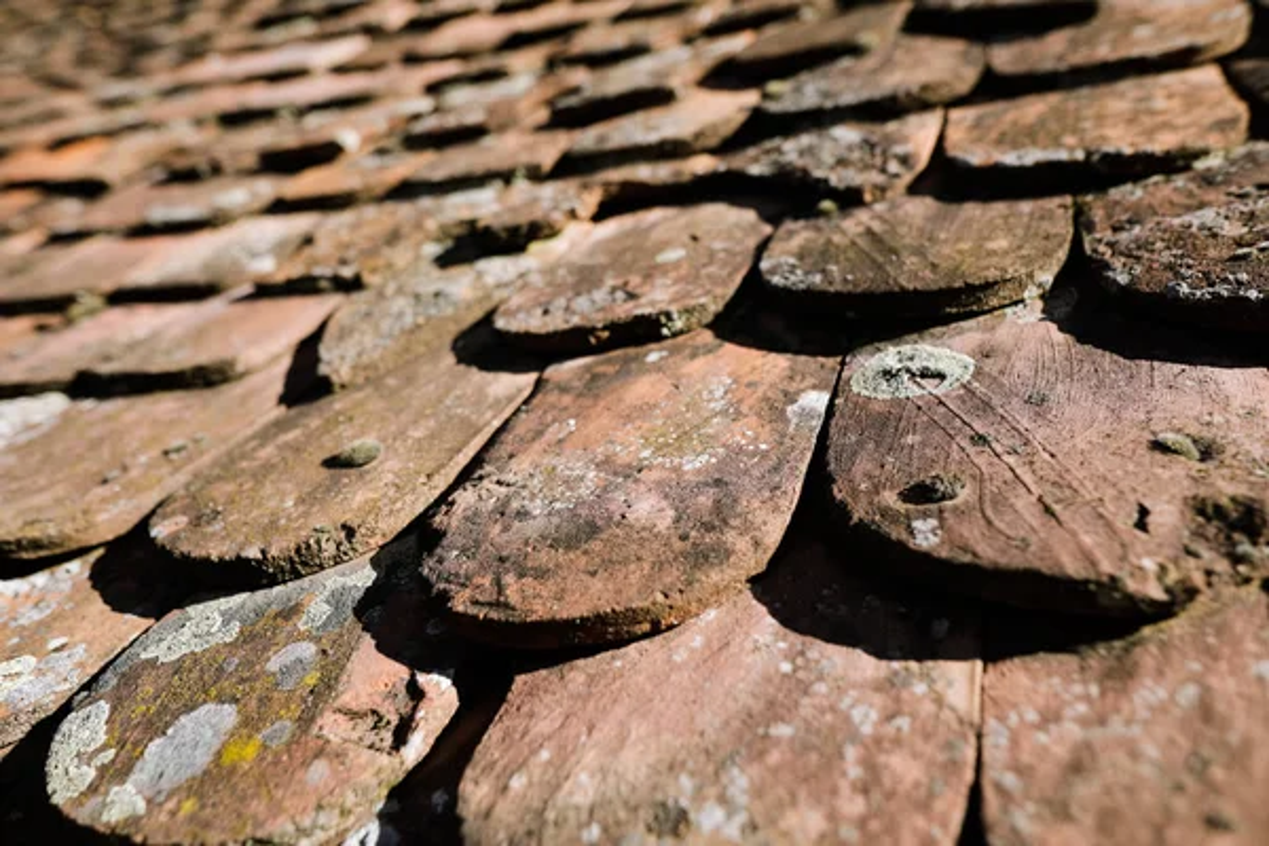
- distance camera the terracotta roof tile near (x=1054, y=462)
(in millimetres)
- 342 millimetres
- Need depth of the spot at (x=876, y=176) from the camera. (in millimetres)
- 521 millimetres
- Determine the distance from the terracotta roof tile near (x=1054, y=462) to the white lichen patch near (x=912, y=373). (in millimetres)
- 80 millimetres
